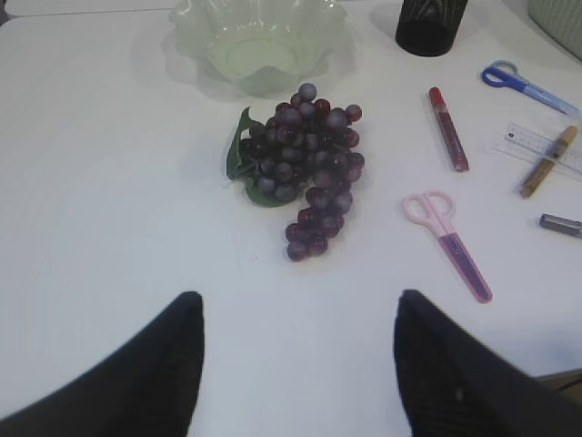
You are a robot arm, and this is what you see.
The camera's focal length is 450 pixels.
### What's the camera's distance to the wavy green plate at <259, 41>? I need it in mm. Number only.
614

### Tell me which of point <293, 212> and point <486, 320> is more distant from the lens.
point <293, 212>

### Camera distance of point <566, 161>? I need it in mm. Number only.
480

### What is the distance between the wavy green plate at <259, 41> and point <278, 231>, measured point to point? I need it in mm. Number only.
315

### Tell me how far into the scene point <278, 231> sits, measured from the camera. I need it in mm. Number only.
422

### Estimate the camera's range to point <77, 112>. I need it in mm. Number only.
517

